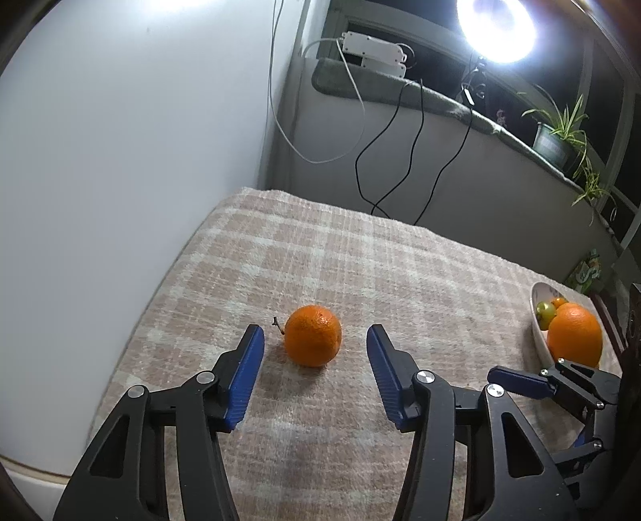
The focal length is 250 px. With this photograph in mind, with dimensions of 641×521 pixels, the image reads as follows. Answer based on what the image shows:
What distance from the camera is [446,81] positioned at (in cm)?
44.1

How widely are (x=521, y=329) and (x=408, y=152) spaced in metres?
0.41

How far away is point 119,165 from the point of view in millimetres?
102

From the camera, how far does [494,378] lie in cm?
12.9

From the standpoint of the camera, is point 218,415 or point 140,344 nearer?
point 218,415

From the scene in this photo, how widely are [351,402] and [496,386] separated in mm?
91

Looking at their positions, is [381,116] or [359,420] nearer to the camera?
[359,420]

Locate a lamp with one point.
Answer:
(497,28)

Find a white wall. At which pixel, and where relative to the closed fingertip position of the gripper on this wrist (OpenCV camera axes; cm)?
[119,160], offset (-11.6, -9.8, -2.9)

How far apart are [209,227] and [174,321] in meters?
0.11

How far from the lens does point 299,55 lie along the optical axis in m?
0.36

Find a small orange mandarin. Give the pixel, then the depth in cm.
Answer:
(313, 336), 13.2 cm

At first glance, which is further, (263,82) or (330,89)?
(330,89)

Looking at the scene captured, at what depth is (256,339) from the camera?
0.348 ft

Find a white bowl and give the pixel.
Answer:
[537,325]

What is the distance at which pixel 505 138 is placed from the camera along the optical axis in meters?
0.39

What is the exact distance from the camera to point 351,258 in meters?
0.23

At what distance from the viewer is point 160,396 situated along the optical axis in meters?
0.07

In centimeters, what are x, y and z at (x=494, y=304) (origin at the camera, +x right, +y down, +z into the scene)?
(20.6, 4.4, 22.7)

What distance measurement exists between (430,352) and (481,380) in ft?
0.19

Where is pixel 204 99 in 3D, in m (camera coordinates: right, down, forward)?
(-0.101, -0.151, 0.169)
